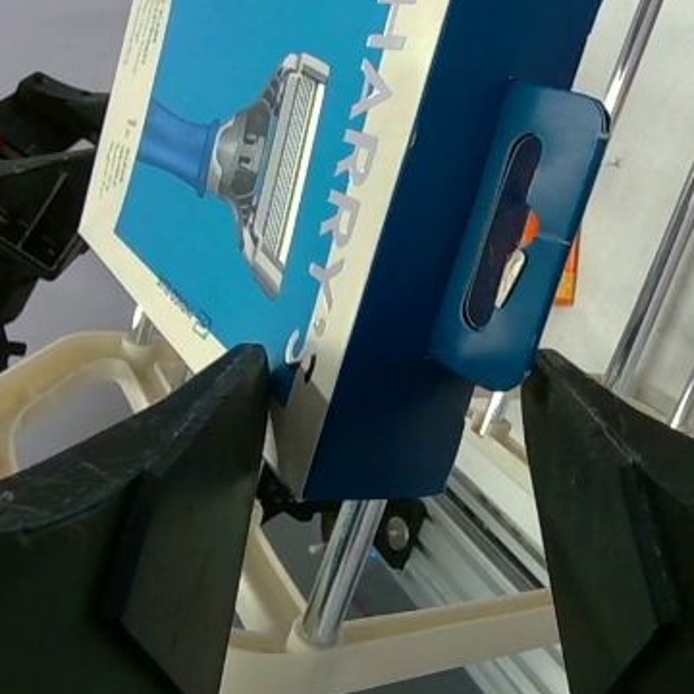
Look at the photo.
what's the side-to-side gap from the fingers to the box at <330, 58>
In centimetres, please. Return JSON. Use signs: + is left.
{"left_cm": 1}

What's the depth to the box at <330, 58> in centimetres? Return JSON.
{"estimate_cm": 15}

